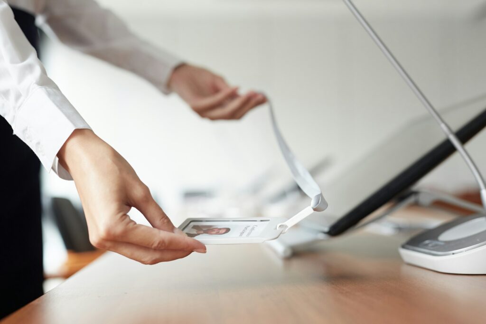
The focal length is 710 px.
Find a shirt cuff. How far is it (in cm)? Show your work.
Pixel: (47, 126)
Edge pixels: (42, 87), (59, 176)
Apparent size = √((59 − 42)² + (176 − 87)²) = 91 px
Actual size ≈ 8.0 cm
Depth = focal length × actual size ÷ apparent size = 710 × 8.0 ÷ 91 = 62.4 cm
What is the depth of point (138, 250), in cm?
57.9
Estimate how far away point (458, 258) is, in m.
0.664
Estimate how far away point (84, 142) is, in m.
0.604
